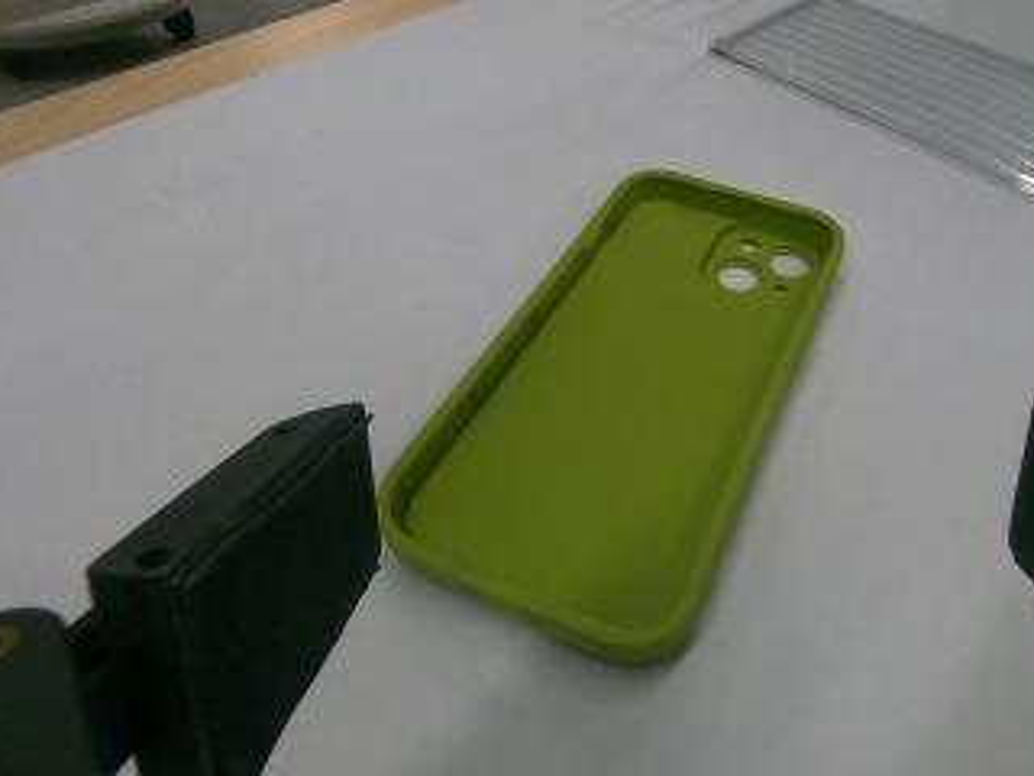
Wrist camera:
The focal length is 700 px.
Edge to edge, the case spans 3.0 in.
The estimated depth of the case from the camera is 7.3 in.
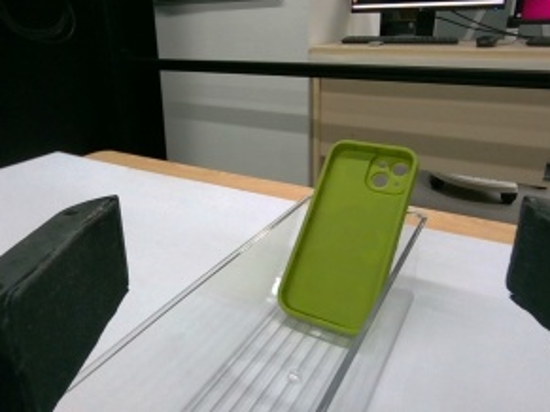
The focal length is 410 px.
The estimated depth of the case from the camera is 12.6 in.
